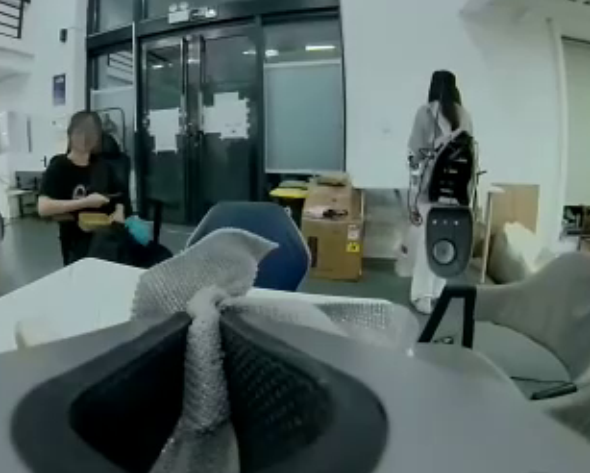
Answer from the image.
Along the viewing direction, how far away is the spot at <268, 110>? The spot at <268, 110> sits about 299.1 cm away.
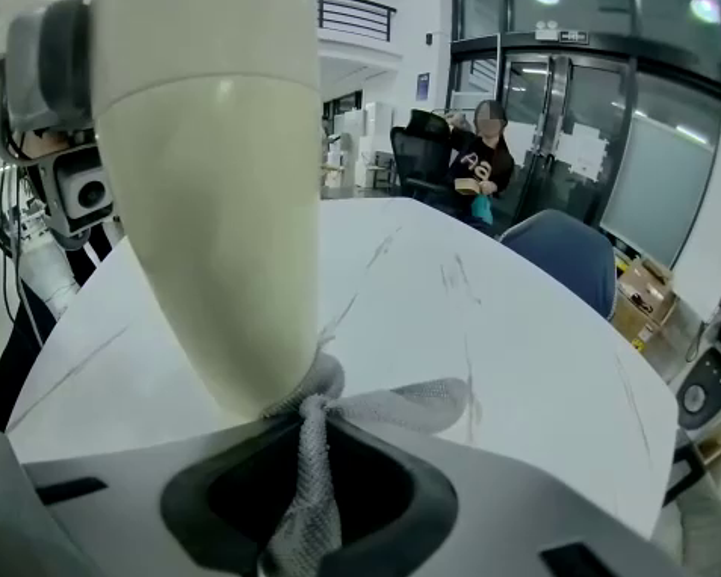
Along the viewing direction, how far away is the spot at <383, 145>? The spot at <383, 145> sits about 388.3 cm away.
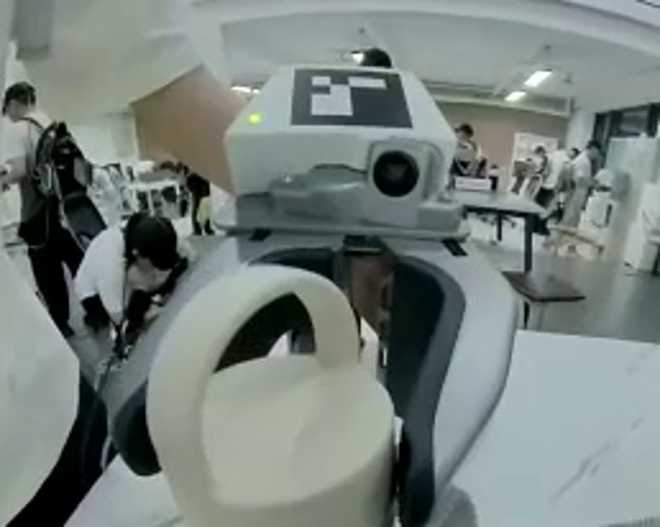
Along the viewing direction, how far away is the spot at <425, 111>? The spot at <425, 111> sits about 18.3 cm away.
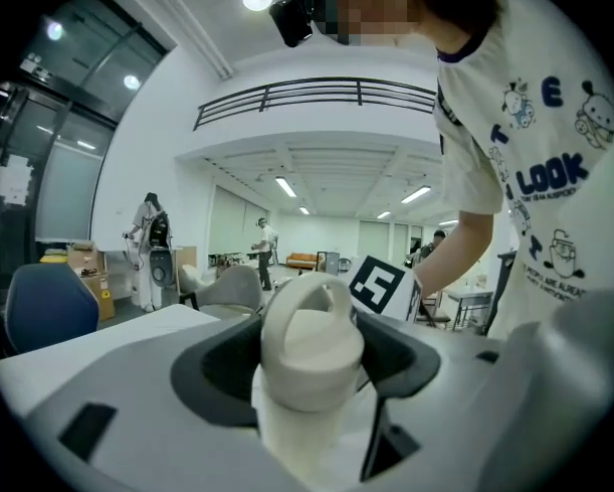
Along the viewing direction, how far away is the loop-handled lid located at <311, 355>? The loop-handled lid located at <311, 355> sits about 7.1 cm away.
